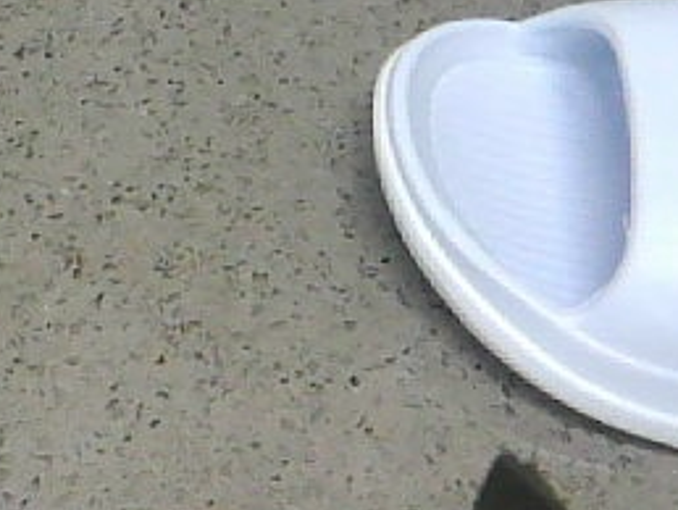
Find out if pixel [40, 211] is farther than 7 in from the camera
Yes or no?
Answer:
yes
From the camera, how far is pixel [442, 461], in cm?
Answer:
about 26.7 cm
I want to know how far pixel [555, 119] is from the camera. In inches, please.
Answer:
about 11.8 in
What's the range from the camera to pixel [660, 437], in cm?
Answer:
about 27.0 cm
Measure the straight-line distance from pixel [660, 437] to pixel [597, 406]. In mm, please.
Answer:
about 15 mm
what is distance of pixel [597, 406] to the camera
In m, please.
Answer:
about 0.267 m
